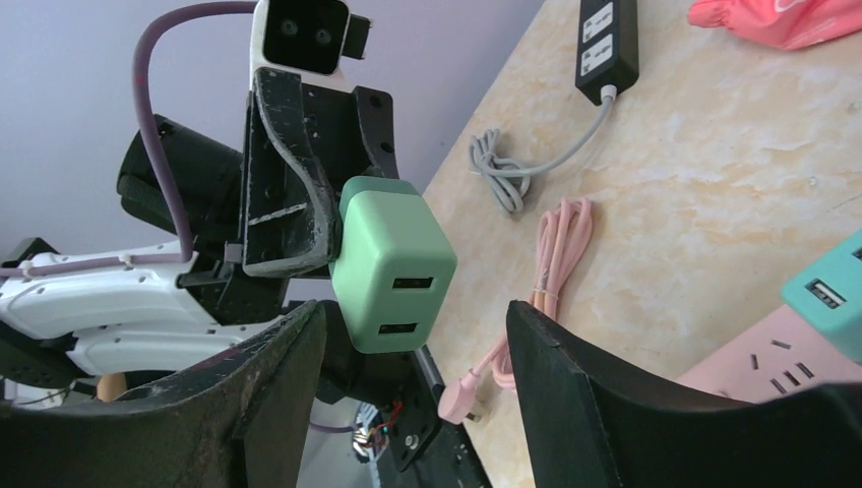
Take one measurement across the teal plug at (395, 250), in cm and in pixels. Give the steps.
Physical span ≈ 5.6 cm
Endpoints: (380, 352), (406, 181)
Span in the image = √((406 − 380)² + (352 − 181)²) = 173 px
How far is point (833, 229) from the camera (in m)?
0.228
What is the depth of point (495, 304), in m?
0.434
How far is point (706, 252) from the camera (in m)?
0.279
